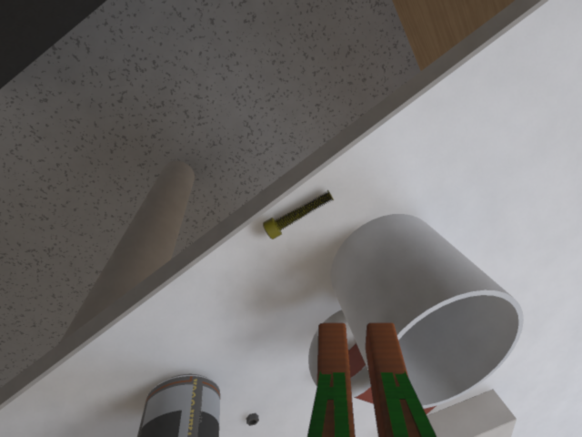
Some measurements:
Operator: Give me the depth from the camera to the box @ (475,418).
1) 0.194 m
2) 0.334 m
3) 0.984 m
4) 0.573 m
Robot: 2) 0.334 m
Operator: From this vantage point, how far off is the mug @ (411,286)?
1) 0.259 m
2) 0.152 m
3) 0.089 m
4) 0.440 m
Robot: 2) 0.152 m
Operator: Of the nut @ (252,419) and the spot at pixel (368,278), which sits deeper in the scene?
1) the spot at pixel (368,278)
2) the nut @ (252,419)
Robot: 2) the nut @ (252,419)
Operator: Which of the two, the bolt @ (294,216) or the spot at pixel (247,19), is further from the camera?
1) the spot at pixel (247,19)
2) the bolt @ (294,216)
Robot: 1) the spot at pixel (247,19)
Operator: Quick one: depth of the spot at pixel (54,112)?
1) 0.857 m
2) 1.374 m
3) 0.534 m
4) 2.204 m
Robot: 1) 0.857 m
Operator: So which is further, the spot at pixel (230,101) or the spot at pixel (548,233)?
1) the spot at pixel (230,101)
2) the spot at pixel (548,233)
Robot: 1) the spot at pixel (230,101)
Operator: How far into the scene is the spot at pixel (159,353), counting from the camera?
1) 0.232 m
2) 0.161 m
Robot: 1) 0.232 m
